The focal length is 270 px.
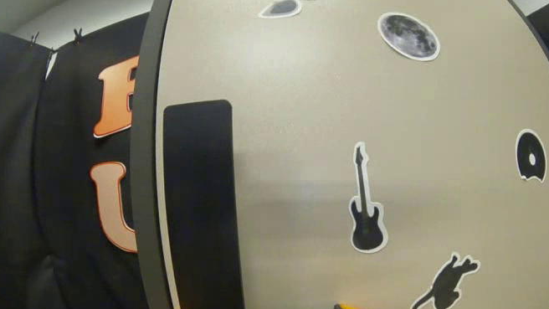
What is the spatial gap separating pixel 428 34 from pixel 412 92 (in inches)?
2.78

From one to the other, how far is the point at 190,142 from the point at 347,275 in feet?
0.378

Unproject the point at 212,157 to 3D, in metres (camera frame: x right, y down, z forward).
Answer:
(-0.025, 0.001, 0.109)

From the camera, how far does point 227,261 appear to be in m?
0.103

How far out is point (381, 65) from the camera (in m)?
0.162

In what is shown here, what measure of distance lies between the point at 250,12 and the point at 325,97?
0.095 meters

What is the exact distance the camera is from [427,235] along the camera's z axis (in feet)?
0.454

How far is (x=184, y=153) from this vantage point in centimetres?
10.9

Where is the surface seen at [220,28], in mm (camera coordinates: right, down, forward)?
(-36, -103, 171)

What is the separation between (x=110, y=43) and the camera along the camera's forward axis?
571 millimetres

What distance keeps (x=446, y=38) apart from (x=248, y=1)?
15.5cm

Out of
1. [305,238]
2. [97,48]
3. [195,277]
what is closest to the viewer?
[195,277]

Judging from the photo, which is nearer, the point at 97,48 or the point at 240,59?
the point at 240,59

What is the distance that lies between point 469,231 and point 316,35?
0.176m

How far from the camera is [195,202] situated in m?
0.107

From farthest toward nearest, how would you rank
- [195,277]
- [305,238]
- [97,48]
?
1. [97,48]
2. [305,238]
3. [195,277]

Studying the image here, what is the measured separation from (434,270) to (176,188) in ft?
0.513

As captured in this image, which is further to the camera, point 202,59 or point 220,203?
point 202,59

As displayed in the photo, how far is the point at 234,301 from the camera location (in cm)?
10.0

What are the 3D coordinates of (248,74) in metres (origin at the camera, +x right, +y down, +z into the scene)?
(-0.015, -0.056, 0.161)

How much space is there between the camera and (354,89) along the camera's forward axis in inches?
6.21

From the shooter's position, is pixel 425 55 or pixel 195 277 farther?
pixel 425 55

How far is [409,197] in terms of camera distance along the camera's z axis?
14.3 cm
